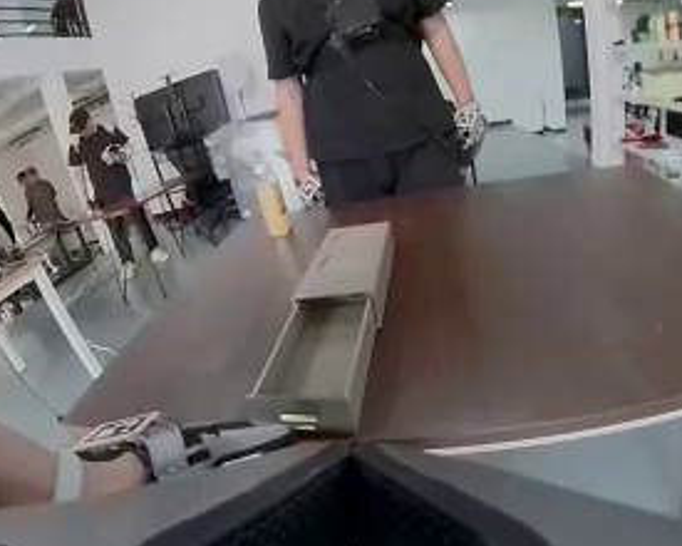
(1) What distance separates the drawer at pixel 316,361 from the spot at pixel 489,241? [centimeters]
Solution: Somewhere around 39.5 centimeters.
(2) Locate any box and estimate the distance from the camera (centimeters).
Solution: 350,261, 57.3 centimeters
